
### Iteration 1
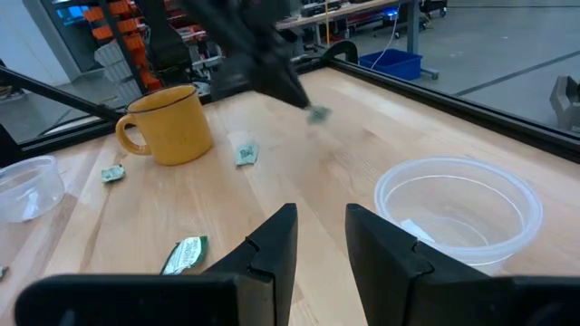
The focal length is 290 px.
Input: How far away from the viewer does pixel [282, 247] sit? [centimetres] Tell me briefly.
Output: The depth of pixel [282, 247] is 7.1 cm.

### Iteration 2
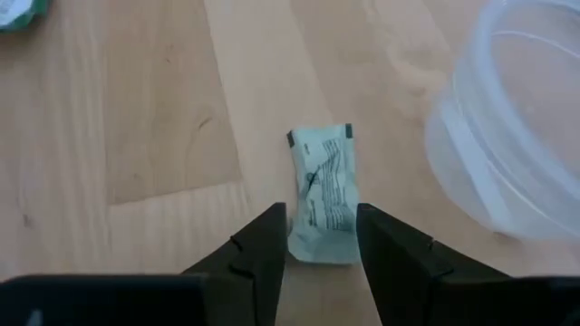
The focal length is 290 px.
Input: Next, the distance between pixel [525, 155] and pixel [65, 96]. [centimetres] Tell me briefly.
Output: Taking depth into account, pixel [525, 155] and pixel [65, 96] are 15.7 cm apart.
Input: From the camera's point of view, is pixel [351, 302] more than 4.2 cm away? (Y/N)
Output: Y
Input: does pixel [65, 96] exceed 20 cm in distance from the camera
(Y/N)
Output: N
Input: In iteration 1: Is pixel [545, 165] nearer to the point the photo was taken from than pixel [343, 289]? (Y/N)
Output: N
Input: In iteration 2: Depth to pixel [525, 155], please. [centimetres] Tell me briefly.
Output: The camera sees pixel [525, 155] at a depth of 8.4 cm.
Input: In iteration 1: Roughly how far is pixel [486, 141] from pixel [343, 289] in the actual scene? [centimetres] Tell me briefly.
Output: The direct distance between pixel [486, 141] and pixel [343, 289] works out to 25.8 cm.
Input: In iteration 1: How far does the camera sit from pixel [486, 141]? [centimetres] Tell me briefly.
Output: The range from the camera to pixel [486, 141] is 34.7 cm.
